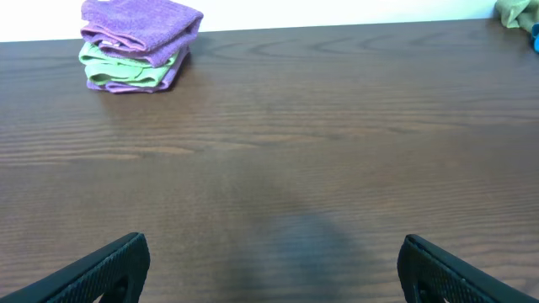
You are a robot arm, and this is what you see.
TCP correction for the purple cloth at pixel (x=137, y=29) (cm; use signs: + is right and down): (-18.1, -6.0)
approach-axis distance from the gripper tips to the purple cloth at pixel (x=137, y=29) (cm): 32.9
